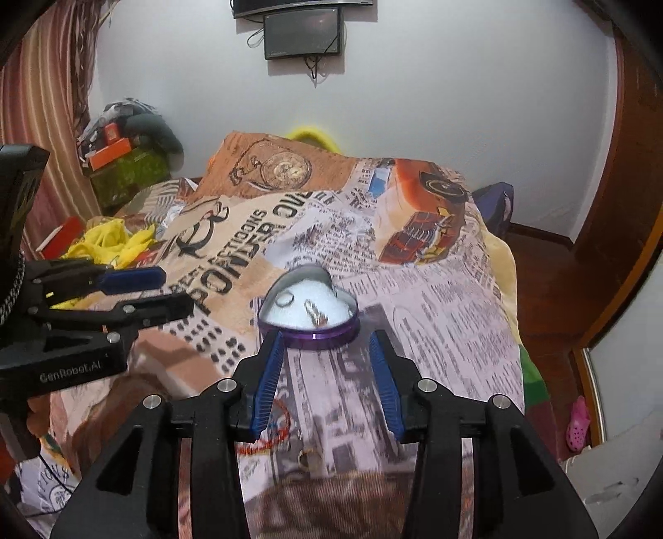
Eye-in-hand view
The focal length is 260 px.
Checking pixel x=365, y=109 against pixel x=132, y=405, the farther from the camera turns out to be pixel x=365, y=109.
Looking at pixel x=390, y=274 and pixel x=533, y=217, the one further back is pixel x=533, y=217.
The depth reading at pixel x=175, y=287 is 278 mm.
